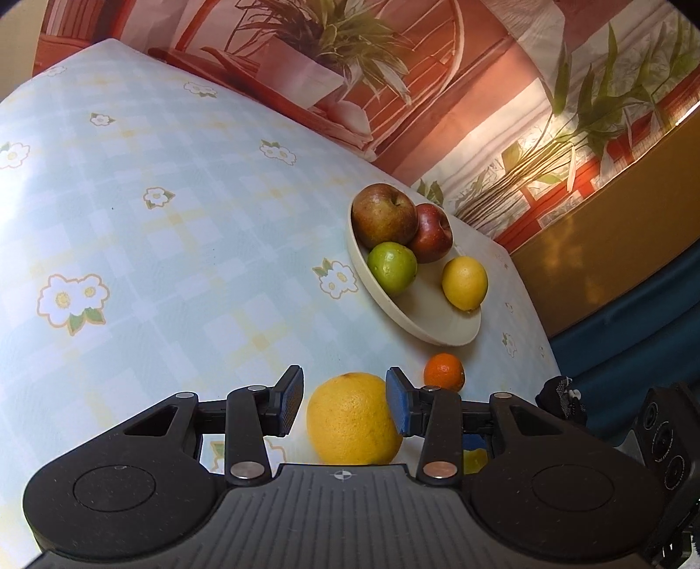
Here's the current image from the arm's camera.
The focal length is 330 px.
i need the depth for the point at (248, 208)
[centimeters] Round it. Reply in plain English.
The depth is 26 cm.

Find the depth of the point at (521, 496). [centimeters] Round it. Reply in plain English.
About 5 cm.

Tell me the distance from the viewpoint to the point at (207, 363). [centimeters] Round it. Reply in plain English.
It's 18 cm away.

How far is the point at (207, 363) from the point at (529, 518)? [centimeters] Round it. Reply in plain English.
That's roughly 17 cm.

